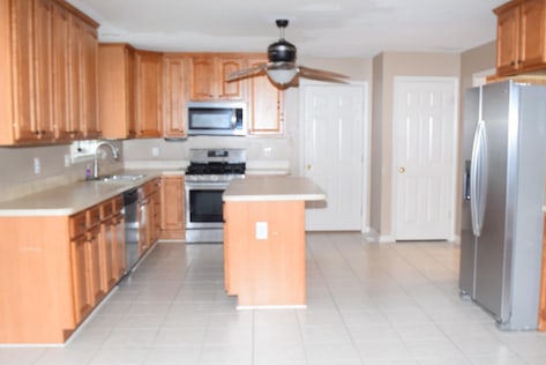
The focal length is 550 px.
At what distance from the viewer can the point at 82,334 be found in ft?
12.8

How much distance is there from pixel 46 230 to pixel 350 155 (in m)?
4.73

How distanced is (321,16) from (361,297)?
2465mm

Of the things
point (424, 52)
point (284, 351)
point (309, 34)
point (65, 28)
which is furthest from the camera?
point (424, 52)

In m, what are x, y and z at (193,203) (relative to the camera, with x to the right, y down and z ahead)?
(-0.99, 0.27, 6.98)

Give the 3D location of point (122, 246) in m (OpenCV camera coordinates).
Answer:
(-1.34, 0.58, 5.02)

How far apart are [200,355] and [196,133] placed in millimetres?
4095

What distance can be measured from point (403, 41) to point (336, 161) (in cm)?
203

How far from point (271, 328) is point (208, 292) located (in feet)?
3.47

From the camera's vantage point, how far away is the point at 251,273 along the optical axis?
4.41 meters

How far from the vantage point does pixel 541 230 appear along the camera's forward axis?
379 cm

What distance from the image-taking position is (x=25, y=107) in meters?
3.74

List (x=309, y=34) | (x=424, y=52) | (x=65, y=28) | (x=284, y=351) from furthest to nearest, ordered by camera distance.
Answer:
1. (x=424, y=52)
2. (x=309, y=34)
3. (x=65, y=28)
4. (x=284, y=351)

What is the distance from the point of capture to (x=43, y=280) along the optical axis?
3639mm

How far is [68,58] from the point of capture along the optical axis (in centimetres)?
459

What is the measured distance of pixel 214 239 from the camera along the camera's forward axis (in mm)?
7015

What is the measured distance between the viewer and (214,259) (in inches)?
243

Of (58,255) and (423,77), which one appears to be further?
(423,77)

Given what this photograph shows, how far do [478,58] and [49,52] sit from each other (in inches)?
181

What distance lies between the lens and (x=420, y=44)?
628 centimetres

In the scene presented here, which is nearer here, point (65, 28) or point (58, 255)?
point (58, 255)

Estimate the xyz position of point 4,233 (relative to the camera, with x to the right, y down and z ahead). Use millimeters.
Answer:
(-1707, 329, 3612)

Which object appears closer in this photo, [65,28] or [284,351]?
[284,351]
